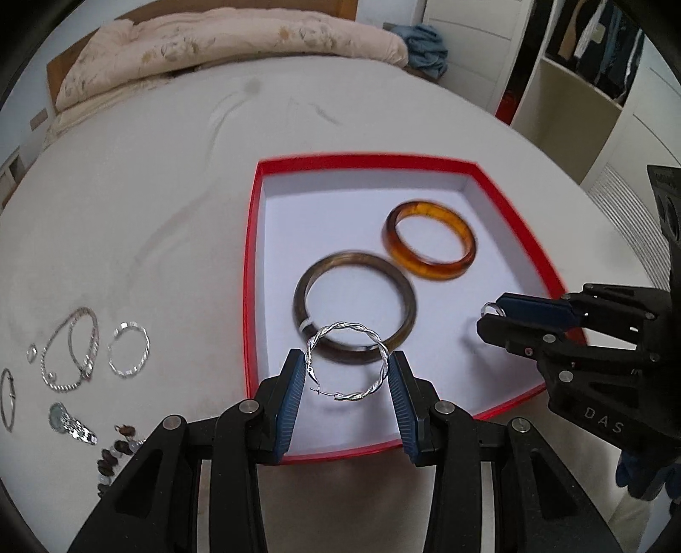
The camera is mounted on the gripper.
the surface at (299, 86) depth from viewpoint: 437mm
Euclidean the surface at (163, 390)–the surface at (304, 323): 98mm
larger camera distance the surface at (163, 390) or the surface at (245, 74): the surface at (245, 74)
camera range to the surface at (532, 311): 128mm
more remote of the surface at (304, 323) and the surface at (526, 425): the surface at (304, 323)
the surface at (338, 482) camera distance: 107mm
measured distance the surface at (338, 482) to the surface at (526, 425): 95mm
